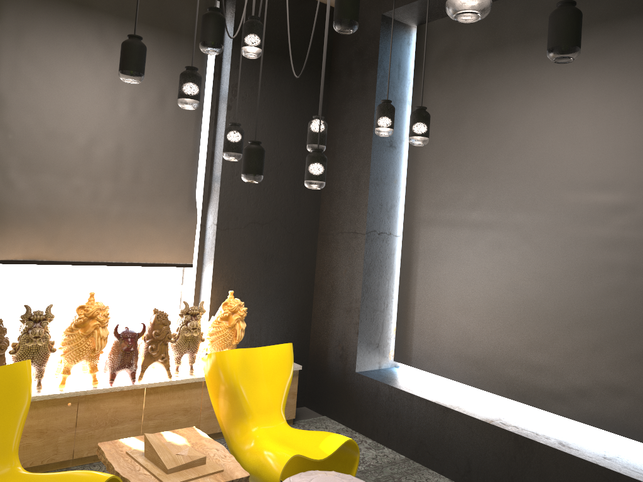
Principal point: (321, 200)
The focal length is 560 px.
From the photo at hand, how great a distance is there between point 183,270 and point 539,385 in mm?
3110

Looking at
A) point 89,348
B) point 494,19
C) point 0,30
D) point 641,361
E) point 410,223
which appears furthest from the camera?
point 410,223

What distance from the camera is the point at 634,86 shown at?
3.63 metres

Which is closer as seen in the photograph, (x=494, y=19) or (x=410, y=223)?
(x=494, y=19)

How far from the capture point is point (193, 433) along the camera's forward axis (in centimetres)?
368

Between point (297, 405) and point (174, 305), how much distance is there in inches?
60.1

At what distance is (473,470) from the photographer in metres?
3.83

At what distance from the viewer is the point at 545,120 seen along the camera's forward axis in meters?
4.12

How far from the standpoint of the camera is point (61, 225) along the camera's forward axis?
13.8 ft

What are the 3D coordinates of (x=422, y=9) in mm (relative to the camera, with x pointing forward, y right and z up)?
(4833, 877, 1669)

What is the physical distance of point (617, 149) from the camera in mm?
3684

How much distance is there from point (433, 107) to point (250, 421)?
119 inches

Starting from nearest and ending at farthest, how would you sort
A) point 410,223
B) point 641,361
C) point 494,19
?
point 641,361
point 494,19
point 410,223

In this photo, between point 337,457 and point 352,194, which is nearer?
point 337,457

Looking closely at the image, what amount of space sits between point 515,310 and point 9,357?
3863mm

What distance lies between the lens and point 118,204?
4474 mm

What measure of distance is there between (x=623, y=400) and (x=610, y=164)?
1516mm

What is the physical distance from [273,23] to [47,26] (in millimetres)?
1900

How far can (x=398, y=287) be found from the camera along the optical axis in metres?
5.17

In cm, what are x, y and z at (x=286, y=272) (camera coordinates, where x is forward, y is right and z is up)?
(522, -33, -67)

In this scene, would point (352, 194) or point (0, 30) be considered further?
point (352, 194)

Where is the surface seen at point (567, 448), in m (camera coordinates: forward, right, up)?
(3.41, 1.51, -1.52)

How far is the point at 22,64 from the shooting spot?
4.03 metres
